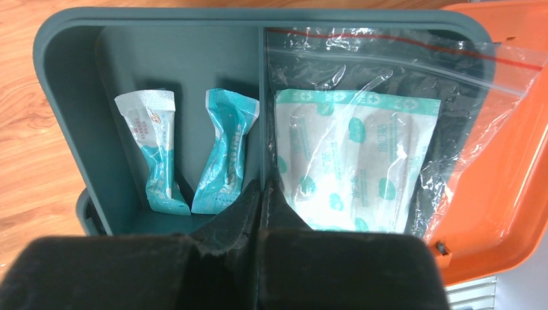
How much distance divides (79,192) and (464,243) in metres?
0.398

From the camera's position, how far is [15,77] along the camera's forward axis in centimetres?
24.8

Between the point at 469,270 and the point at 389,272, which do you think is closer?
the point at 389,272

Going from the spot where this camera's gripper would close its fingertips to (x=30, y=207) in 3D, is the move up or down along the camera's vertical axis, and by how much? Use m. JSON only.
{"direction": "down", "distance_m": 0.044}

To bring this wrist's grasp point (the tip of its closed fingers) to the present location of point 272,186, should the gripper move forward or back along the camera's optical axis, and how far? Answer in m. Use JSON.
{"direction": "back", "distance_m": 0.021}

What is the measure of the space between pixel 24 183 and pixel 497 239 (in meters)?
0.486

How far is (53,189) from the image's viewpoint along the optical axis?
11.90 inches

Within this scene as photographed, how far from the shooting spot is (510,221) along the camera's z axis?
255mm

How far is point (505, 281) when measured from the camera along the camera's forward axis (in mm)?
370

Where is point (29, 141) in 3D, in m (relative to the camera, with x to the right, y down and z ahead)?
(-0.244, -0.012, 0.277)

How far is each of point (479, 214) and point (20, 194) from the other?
46.7cm

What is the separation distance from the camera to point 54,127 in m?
0.271

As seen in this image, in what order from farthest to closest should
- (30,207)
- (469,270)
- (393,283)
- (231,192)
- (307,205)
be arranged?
(30,207) > (469,270) > (231,192) > (307,205) > (393,283)

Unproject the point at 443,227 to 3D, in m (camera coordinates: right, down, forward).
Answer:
(0.154, 0.066, 0.246)

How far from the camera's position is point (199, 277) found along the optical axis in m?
0.044

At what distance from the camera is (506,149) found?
0.722 feet

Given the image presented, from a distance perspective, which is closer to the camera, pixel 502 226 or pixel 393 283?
pixel 393 283

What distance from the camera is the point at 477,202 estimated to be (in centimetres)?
24.1

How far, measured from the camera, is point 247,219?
0.090 metres

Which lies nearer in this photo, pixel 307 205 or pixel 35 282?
pixel 35 282

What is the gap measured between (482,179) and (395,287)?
26.1 cm

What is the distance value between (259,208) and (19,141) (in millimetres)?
305

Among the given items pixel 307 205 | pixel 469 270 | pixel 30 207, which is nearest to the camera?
pixel 307 205

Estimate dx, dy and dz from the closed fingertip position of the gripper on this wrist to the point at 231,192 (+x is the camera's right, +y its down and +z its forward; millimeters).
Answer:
(-19, 7, 24)

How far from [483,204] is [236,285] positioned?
26.8 cm

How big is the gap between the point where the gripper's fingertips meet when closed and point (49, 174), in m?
0.273

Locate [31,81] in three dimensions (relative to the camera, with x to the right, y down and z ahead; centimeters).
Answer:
(-21.9, -6.6, 25.0)
